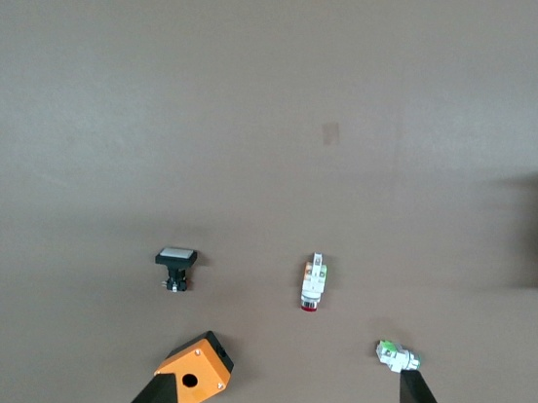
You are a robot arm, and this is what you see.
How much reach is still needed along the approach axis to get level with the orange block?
34cm.
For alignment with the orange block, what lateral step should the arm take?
15cm to the left.
